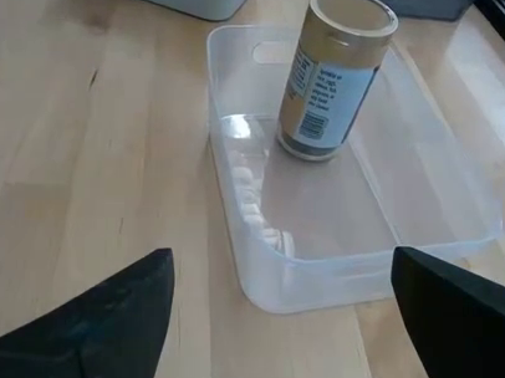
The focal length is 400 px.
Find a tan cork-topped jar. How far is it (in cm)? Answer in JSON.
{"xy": [335, 71], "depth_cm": 25.9}
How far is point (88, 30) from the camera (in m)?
0.404
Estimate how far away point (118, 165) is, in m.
0.304
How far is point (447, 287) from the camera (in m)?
0.085
